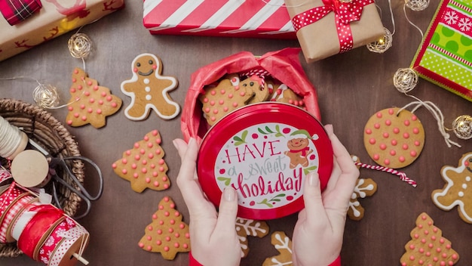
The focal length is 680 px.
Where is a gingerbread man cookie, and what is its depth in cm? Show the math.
Location: (149, 90)
Edges: (141, 54), (160, 117)
Apparent span = √((160 - 141)² + (117 - 54)²) = 66 px
Physical span ≈ 9.9 cm
Depth = focal length · physical span / apparent span = 680 · 9.9 / 66 = 102.0 cm
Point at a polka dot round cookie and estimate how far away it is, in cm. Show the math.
Location: (393, 137)
Edges: (364, 128), (422, 147)
Apparent span = √((422 - 364)² + (147 - 128)²) = 61 px
Physical span ≈ 9.1 cm
Depth = focal length · physical span / apparent span = 680 · 9.1 / 61 = 101.4 cm
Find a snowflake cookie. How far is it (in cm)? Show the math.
Location: (361, 193)
Edges: (355, 220), (358, 157)
Apparent span = √((358 - 355)² + (220 - 157)²) = 63 px
Physical span ≈ 9.4 cm
Depth = focal length · physical span / apparent span = 680 · 9.4 / 63 = 101.5 cm
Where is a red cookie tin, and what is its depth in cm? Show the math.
Location: (265, 158)
Edges: (198, 174), (329, 143)
Apparent span = √((329 - 198)² + (174 - 143)²) = 135 px
Physical span ≈ 17.8 cm
Depth = focal length · physical span / apparent span = 680 · 17.8 / 135 = 89.7 cm
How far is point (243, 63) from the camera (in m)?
0.959
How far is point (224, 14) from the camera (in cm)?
98.2
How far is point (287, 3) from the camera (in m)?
0.956
